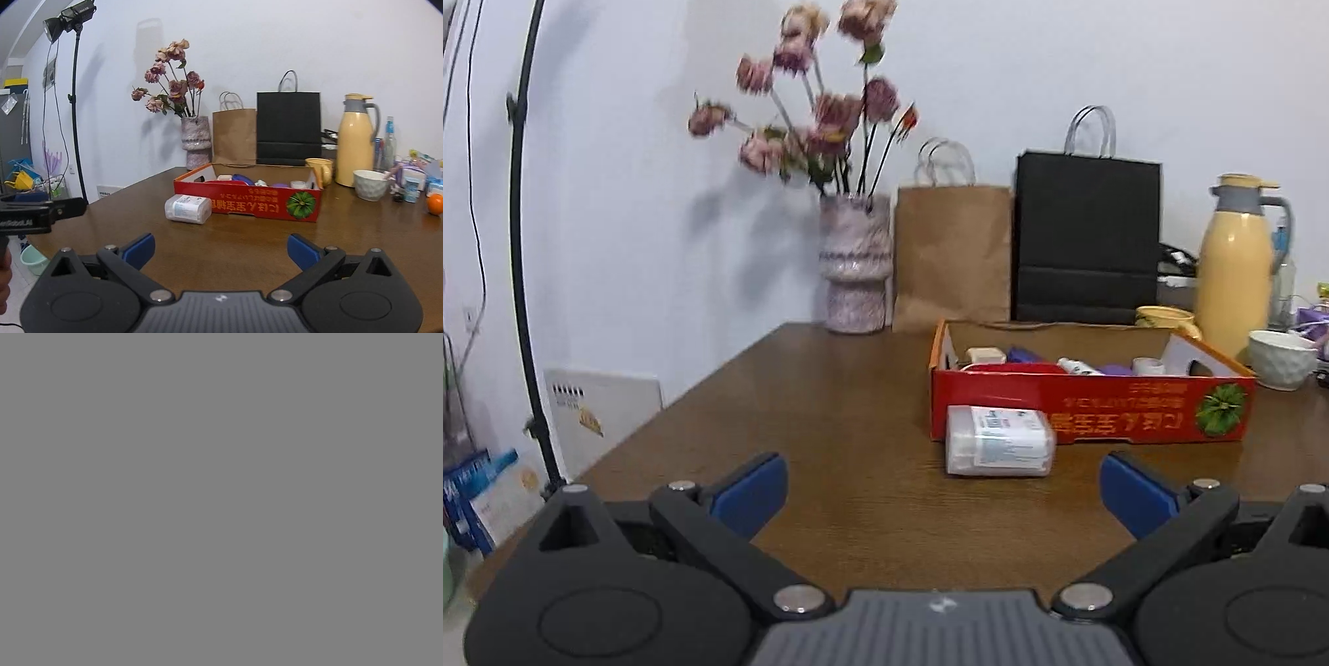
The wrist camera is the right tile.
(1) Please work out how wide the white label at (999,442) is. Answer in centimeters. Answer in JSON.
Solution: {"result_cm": 5.7}
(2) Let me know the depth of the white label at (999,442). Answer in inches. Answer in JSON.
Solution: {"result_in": 14.4}
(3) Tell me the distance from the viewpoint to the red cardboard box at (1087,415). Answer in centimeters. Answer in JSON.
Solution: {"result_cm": 42.8}
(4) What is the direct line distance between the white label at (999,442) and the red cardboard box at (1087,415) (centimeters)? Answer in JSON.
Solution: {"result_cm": 10.7}
